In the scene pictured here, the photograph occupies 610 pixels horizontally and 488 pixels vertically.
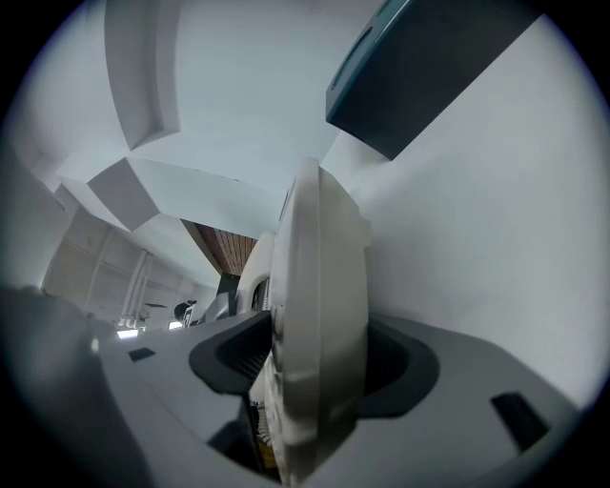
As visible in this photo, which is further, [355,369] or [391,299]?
[391,299]

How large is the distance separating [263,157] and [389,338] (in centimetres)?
42.0

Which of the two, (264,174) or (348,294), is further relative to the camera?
(264,174)

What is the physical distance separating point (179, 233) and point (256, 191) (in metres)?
0.939

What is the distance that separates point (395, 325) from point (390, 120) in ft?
0.466

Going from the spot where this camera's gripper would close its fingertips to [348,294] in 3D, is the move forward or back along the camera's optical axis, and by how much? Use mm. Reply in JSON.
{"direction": "back", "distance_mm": 25}

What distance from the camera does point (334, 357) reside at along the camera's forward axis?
0.213 ft

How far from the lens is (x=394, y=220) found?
0.106m

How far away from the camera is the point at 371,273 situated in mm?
119

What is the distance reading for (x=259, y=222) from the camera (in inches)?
23.67

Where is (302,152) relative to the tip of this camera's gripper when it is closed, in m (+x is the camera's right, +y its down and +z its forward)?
(-0.004, -0.272, 0.214)

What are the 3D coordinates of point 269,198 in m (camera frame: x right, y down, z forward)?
(-0.130, -0.148, 0.472)

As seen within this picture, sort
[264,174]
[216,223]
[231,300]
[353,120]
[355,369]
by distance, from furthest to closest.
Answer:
[216,223] → [264,174] → [231,300] → [353,120] → [355,369]

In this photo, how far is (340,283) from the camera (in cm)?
8.2

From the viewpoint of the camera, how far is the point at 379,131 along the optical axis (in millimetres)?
91

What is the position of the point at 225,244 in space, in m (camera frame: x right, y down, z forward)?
(-0.822, 0.026, 1.332)

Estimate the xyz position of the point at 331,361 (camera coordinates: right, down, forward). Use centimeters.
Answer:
(1.3, 6.5, 6.4)

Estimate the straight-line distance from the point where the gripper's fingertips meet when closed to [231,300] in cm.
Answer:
6.9

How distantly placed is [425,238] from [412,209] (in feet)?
0.083

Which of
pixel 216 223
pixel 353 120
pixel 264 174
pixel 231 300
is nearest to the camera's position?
pixel 353 120

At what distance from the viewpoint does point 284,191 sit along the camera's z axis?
43.9 cm

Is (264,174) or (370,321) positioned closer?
(370,321)

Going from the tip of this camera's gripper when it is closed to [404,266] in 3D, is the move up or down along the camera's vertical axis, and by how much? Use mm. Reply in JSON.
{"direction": "up", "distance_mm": 36}

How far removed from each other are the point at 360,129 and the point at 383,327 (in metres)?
0.140

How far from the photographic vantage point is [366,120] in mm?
85

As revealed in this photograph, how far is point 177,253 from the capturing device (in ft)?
4.373

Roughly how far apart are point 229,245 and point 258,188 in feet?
3.721
